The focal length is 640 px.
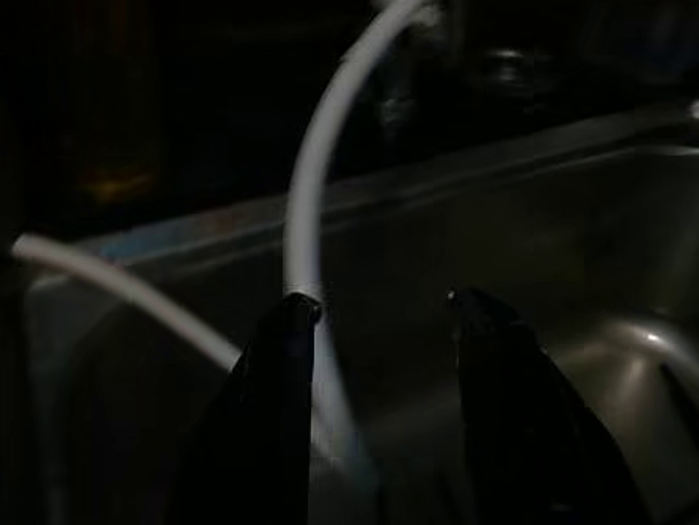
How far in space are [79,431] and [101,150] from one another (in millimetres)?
150

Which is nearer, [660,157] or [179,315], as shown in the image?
[179,315]

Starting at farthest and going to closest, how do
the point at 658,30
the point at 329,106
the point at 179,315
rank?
the point at 658,30, the point at 179,315, the point at 329,106

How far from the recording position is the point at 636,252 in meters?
0.54

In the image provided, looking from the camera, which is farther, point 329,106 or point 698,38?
point 698,38

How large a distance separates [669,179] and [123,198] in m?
0.41

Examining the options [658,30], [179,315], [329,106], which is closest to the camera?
[329,106]

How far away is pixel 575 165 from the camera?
472 millimetres

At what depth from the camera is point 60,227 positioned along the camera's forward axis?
1.104 feet

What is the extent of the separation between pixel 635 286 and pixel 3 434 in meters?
0.48

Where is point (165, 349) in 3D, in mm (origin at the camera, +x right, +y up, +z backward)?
(-99, -47, -350)

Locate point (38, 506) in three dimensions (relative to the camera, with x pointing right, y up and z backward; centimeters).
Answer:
(-11.3, -8.9, -23.6)

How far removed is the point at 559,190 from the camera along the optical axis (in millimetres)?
475

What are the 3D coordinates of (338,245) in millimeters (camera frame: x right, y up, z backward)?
(-7, 11, -400)

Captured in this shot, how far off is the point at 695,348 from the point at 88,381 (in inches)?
18.65

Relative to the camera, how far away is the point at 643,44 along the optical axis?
490mm

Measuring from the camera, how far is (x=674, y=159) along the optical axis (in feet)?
1.64

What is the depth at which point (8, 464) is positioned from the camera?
23.9 centimetres

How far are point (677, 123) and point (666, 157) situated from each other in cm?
4.0

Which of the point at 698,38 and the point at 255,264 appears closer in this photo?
the point at 255,264

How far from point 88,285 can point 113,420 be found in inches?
2.74

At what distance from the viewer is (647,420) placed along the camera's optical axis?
525 millimetres

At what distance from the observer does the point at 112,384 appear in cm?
32.3
